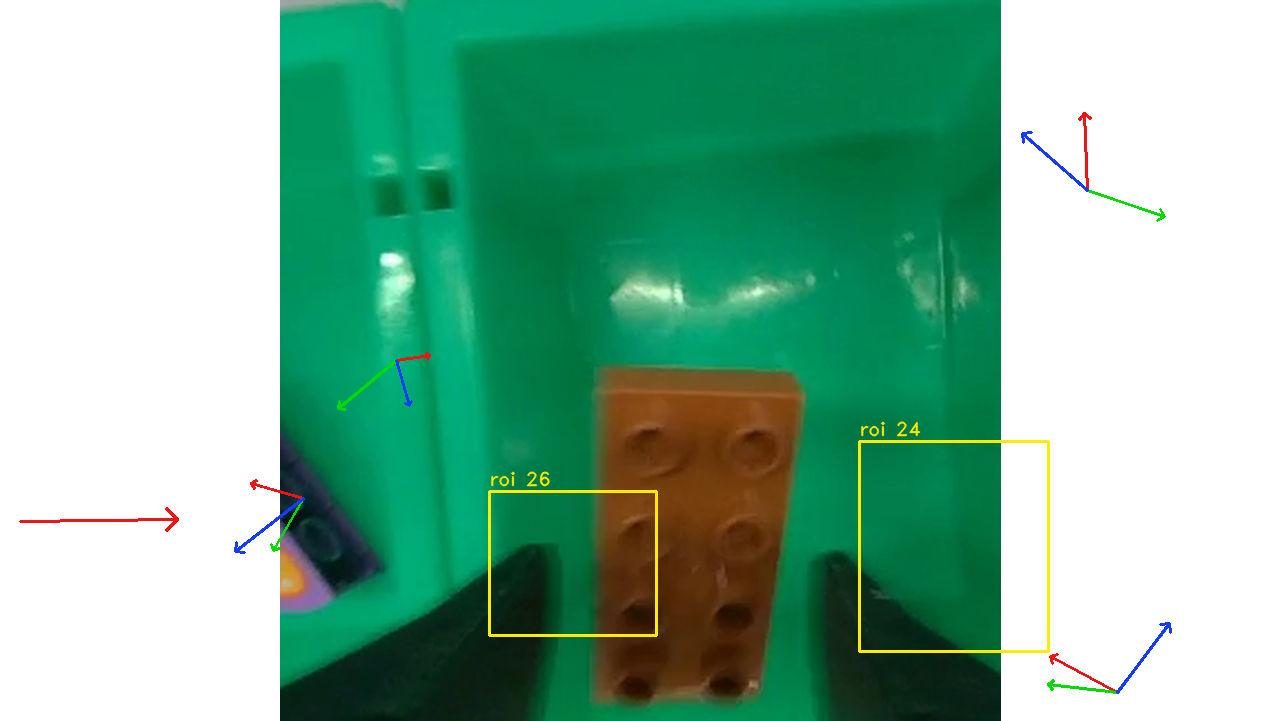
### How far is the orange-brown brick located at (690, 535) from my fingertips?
1.5 centimetres

